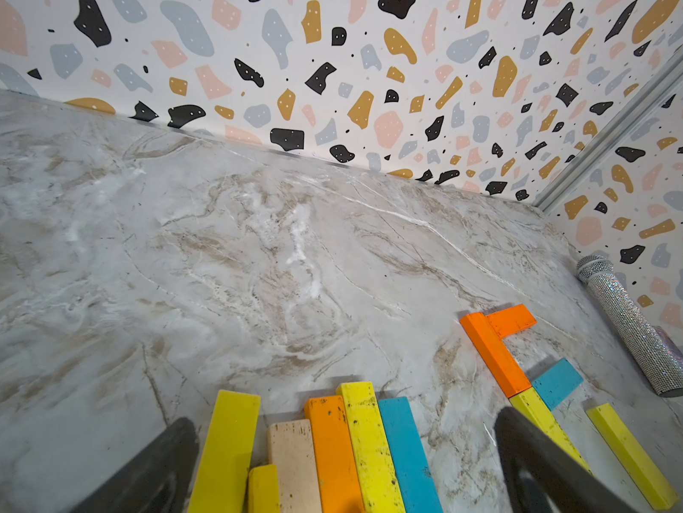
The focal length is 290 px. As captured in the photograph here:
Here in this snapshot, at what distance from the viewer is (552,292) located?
48.1 centimetres

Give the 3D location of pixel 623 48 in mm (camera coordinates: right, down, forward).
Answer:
(487, -336, 521)

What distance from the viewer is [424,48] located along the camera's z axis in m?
0.437

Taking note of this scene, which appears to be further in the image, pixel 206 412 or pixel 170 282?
pixel 170 282

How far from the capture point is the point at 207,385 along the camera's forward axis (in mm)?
207

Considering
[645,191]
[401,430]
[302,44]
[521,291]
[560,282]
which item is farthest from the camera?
[645,191]

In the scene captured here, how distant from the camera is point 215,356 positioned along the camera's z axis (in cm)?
22.2

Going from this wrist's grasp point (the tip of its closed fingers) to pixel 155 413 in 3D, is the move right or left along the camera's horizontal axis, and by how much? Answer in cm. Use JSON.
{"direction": "left", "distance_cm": 12.1}

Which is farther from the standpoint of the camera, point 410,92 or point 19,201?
point 410,92

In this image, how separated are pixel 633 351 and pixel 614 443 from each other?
0.670 feet

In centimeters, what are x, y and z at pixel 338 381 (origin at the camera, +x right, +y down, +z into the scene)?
(-0.3, 10.2, 24.6)

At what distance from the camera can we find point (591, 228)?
67.6cm

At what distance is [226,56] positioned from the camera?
0.377m

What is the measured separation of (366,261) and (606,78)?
0.590m

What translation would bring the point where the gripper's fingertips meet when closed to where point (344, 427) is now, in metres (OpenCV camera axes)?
(0.004, 0.065, 0.117)

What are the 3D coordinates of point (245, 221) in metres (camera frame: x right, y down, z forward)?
(-0.110, -0.036, 0.326)

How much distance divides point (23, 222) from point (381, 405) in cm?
32.7

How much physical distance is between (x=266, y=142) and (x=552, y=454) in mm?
487

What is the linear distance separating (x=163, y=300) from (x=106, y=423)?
0.088m

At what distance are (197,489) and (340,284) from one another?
203mm

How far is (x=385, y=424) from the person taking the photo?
8.76 inches

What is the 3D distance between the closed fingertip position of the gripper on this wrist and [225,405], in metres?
0.130

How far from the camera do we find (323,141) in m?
0.495

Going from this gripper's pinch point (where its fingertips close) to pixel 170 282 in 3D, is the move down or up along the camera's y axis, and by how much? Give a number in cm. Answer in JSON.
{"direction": "up", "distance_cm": 3.2}

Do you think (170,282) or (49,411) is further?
(170,282)

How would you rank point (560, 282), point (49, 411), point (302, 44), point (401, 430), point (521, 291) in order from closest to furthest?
point (49, 411) < point (401, 430) < point (302, 44) < point (521, 291) < point (560, 282)

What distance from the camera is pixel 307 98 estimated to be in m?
0.440
